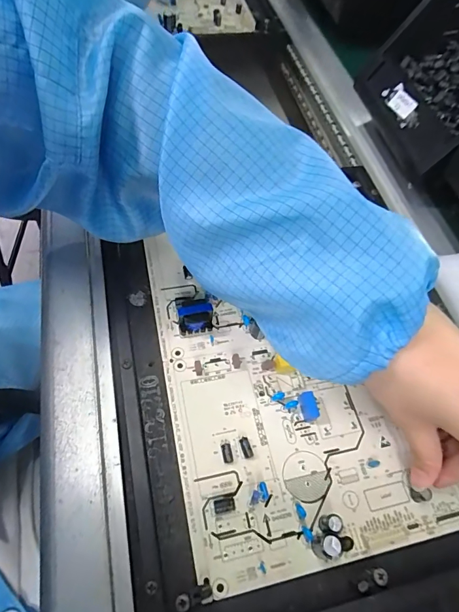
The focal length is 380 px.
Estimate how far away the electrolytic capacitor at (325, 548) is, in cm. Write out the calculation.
Endpoints: (311, 546), (343, 546)
Physical size ~ 1.8 cm
Size in pixels = 343 - 311 = 32 px
Depth = focal length * physical size / size in pixels = 380 * 1.8 / 32 = 21.4 cm
